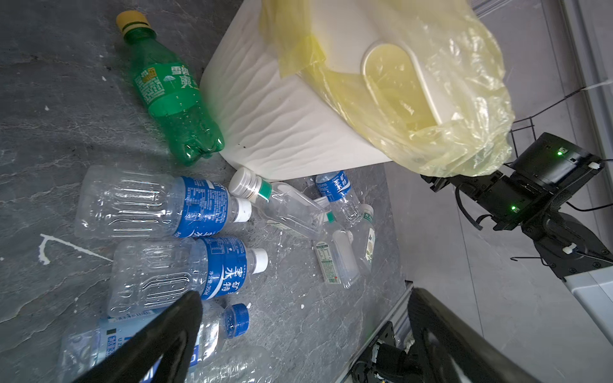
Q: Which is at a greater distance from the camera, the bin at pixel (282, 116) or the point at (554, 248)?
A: point at (554, 248)
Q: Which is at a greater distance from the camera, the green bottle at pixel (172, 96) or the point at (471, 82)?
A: green bottle at pixel (172, 96)
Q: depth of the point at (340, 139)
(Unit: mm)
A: 197
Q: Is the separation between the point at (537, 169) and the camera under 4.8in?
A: no
